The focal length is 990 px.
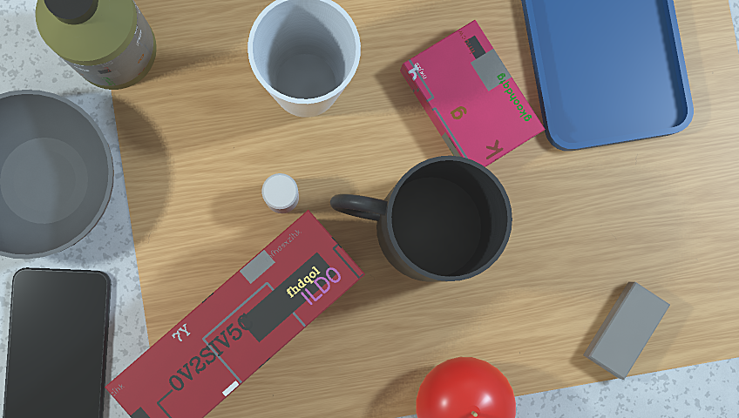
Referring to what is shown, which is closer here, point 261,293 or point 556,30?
point 261,293

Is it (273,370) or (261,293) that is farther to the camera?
(273,370)

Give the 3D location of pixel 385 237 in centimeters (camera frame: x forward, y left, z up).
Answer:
(66.3, -1.1, -1.9)

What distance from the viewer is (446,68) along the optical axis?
72.2 centimetres

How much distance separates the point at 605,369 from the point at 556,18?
0.27 meters

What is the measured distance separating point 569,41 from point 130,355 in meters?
0.40

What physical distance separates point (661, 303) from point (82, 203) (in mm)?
428

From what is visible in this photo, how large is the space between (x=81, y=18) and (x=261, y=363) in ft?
0.79

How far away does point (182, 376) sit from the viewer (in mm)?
626

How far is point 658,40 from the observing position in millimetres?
756

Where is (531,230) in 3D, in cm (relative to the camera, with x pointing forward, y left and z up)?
(74.3, -12.1, -1.6)

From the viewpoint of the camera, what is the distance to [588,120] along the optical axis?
0.75 m

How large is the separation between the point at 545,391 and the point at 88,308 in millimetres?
339

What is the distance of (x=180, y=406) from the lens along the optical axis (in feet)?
2.05

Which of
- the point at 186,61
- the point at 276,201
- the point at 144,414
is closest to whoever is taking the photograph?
the point at 144,414

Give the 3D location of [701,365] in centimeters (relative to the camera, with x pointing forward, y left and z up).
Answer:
(74.3, -24.8, -11.7)

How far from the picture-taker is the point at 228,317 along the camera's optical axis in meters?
0.63

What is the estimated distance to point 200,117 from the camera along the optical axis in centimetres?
73.6

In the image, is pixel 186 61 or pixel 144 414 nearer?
pixel 144 414

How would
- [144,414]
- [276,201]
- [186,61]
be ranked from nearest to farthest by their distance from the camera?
[144,414]
[276,201]
[186,61]

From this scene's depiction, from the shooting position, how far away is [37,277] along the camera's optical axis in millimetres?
713

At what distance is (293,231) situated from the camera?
2.090ft

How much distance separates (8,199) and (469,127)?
33.8 centimetres
